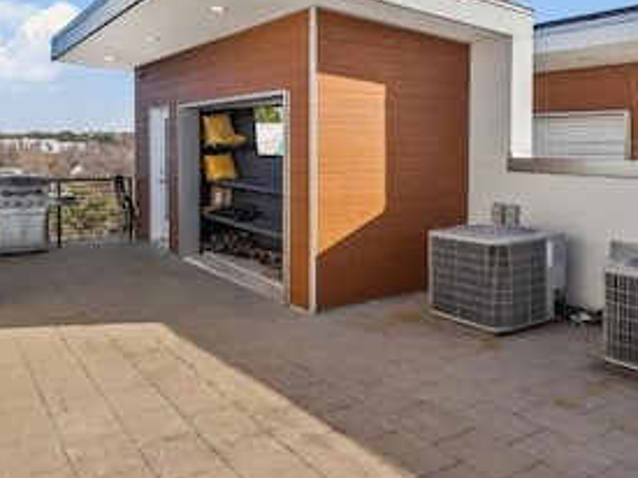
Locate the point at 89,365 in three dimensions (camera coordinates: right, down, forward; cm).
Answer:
(-156, 83, 444)

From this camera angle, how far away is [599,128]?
345 inches

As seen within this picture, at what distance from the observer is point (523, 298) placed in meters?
4.93

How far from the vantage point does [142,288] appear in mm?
6674

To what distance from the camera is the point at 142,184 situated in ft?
32.6

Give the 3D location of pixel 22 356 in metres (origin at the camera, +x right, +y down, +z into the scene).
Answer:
(-2.11, 0.80, 4.67)

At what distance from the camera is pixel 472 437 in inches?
127

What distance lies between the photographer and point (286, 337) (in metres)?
4.95

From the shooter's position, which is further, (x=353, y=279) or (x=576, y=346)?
(x=353, y=279)

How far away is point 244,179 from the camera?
326 inches

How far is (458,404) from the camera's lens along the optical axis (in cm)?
360

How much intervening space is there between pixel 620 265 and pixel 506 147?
2.32 meters

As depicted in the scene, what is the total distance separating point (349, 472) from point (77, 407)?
5.70ft

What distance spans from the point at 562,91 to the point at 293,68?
18.3 ft

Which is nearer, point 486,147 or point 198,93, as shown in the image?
point 486,147

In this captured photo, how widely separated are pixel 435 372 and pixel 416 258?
2.25 m

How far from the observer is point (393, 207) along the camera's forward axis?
6.03 metres

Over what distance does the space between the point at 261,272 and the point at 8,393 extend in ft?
11.5

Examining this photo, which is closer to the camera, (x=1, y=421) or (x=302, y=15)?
(x=1, y=421)

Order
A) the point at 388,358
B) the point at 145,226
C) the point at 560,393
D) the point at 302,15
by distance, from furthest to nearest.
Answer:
the point at 145,226 → the point at 302,15 → the point at 388,358 → the point at 560,393

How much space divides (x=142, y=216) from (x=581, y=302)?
6932 millimetres

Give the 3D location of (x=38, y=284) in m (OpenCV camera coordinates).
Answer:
(-3.01, 0.44, 6.93)

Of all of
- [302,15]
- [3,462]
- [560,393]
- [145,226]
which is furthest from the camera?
[145,226]
